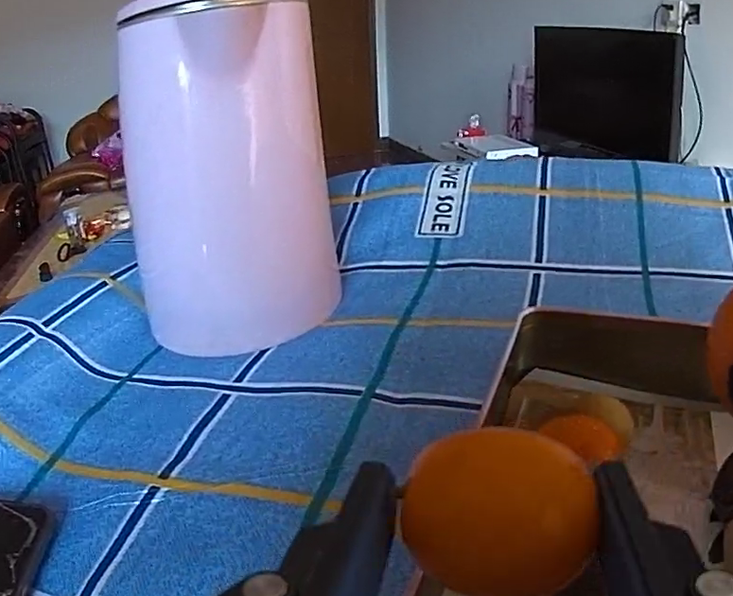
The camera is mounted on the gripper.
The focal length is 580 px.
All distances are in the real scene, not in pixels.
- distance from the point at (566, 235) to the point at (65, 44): 418.4 cm.
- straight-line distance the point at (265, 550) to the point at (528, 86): 239.2 cm.
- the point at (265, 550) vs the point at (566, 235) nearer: The point at (265, 550).
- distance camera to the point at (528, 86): 226.4 cm.
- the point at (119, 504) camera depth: 23.3 cm.
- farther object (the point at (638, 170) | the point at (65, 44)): The point at (65, 44).
